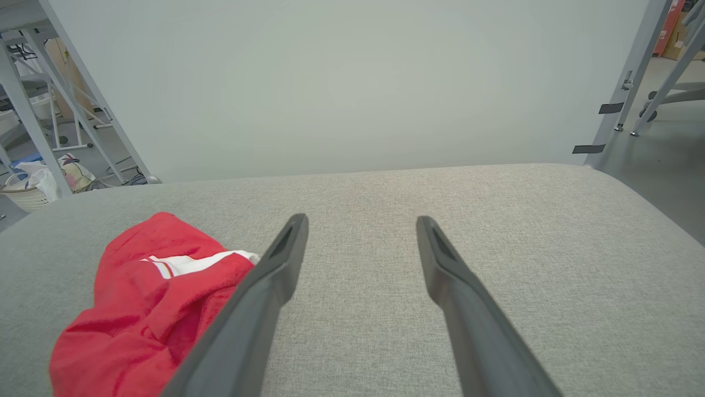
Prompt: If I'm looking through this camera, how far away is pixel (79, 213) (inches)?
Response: Somewhere near 17.8 inches.

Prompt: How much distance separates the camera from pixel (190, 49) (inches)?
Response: About 22.6 inches from the camera.

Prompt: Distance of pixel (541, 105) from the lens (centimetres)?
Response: About 55.3 centimetres.

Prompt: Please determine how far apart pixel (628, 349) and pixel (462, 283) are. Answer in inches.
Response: About 9.6 inches, straight-line.

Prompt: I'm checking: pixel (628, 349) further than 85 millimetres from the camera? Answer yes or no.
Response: Yes

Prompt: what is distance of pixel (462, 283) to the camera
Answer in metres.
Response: Its depth is about 0.076 metres.

